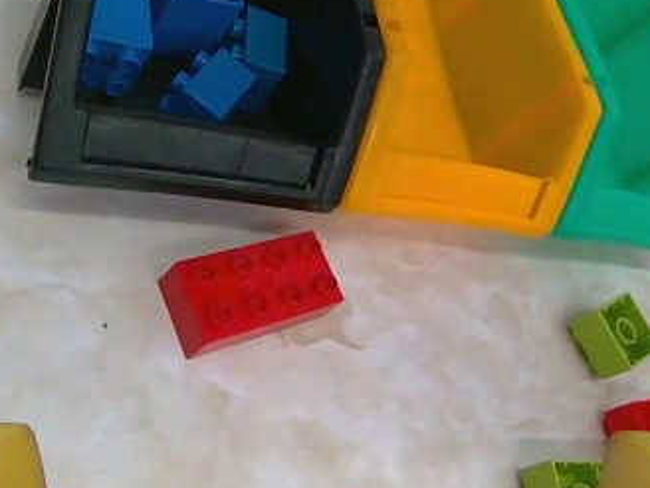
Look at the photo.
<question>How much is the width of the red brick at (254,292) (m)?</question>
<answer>0.033 meters</answer>
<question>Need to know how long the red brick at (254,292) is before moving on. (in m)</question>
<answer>0.066 meters</answer>
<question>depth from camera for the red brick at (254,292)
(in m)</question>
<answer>0.288 meters</answer>
